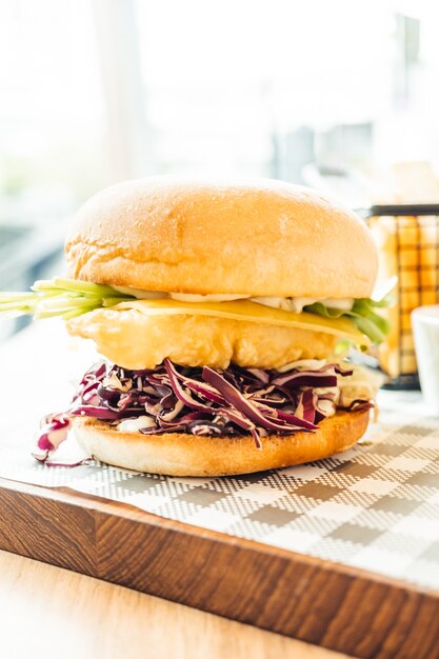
From the lettuce leaf located at (359, 316) to the bottom bun located at (217, 447) it is 3.4 inches.
The top bun located at (221, 240) lies at roughly 16.6 inches from the camera.
The depth of the bottom bun located at (217, 447) is 16.8 inches.
The cheese slice lies at roughly 17.0 inches from the camera.
The real-world distance between the cheese slice located at (252, 316) and the top bun located at (221, 240) is approximately 1.2 inches.
